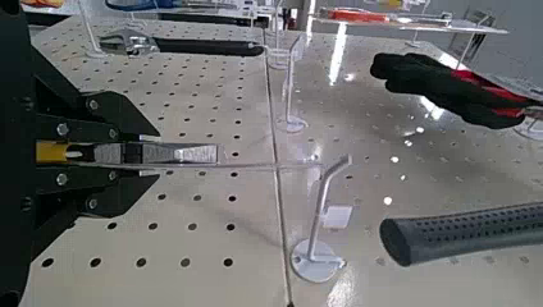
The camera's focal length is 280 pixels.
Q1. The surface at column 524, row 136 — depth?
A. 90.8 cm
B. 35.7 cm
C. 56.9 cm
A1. B.

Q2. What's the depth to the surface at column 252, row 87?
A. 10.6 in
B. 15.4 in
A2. B.

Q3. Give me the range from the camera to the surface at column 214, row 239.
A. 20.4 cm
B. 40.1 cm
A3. A.

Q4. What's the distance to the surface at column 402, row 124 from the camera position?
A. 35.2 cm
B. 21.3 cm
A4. A.

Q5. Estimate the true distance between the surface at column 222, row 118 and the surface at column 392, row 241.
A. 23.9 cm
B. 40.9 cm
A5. A.

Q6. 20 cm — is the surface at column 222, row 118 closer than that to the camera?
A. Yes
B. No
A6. B.

